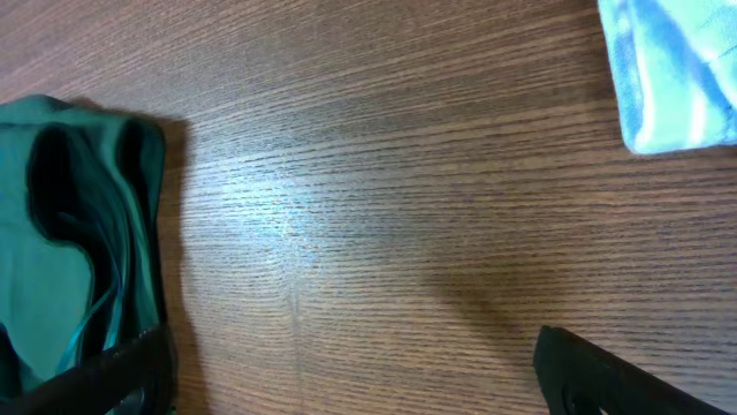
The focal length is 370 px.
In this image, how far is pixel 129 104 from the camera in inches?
8.29

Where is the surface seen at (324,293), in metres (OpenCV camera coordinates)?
(-0.017, 0.037, 0.160)

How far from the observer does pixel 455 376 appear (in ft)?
0.448

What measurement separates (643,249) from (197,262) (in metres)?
0.189

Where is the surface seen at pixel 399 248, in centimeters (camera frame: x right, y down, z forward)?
(1.3, 1.6, 14.4)

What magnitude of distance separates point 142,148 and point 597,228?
8.14 inches

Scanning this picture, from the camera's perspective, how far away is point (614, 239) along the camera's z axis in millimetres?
114

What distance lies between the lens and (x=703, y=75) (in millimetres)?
87

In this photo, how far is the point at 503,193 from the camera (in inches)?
4.99

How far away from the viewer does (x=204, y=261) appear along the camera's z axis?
19.0 cm

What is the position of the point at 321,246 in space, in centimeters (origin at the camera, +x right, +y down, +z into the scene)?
(-1.8, 1.7, 15.9)

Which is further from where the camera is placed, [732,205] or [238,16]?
[238,16]

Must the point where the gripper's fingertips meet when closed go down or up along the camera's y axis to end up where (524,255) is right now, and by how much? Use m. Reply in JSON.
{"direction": "up", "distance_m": 0.018}

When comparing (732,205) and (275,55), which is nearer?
(732,205)

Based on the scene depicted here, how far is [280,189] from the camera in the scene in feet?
0.548

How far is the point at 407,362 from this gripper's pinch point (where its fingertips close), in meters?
0.059

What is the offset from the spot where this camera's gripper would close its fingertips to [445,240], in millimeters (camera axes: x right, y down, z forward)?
(29, -23, 41)

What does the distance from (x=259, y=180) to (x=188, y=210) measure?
0.050 meters

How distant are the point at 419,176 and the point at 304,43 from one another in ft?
0.253

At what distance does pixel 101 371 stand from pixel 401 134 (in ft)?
0.369

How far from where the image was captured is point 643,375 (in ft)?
0.221

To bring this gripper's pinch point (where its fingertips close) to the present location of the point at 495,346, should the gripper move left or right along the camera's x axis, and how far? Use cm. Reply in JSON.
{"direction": "right", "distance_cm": 4.6}

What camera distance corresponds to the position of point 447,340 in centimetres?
13.7

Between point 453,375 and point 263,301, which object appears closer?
point 453,375

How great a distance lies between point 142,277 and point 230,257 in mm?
53

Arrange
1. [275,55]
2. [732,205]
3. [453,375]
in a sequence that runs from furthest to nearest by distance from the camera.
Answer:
1. [275,55]
2. [453,375]
3. [732,205]

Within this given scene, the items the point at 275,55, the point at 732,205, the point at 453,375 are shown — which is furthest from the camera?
the point at 275,55
